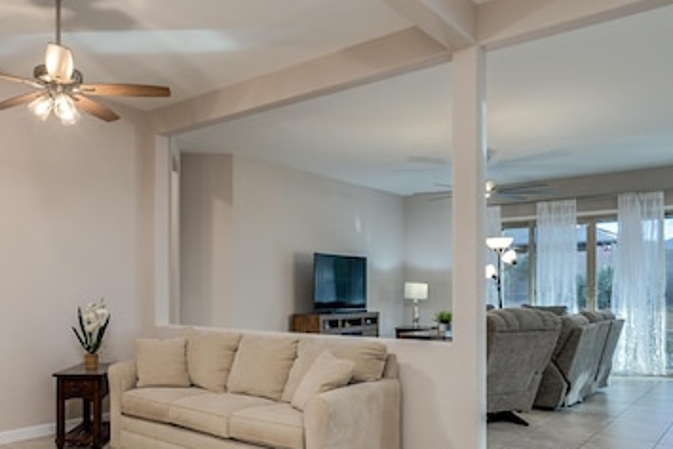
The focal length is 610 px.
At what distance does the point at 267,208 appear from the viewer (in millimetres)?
7793

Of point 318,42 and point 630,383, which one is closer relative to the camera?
point 318,42

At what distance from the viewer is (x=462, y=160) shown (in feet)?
12.7

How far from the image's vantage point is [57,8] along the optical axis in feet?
11.6

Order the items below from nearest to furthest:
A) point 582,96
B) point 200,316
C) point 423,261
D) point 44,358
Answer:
1. point 44,358
2. point 582,96
3. point 200,316
4. point 423,261

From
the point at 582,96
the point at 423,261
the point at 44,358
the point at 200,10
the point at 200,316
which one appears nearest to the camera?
the point at 200,10

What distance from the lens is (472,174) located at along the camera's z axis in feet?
12.6

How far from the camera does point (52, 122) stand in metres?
4.87

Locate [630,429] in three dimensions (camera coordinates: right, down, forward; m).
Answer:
(2.48, 1.77, 5.40)

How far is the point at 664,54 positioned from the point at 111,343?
4.89 metres

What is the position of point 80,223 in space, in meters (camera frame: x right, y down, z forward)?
(-2.21, -0.01, 5.04)

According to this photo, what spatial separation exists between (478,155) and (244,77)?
6.80 ft

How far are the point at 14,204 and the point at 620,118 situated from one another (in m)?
5.63

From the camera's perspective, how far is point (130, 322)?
540 centimetres

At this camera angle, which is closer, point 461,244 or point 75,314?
point 461,244

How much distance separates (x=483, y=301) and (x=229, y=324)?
389 cm

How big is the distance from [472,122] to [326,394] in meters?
1.84

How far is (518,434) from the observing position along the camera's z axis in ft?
16.7

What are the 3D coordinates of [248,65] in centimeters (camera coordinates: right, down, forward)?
(-69, -119, 471)

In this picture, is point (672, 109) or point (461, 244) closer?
point (461, 244)

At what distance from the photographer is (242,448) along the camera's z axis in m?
3.46

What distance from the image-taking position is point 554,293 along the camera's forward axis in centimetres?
943

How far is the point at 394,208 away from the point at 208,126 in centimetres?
577
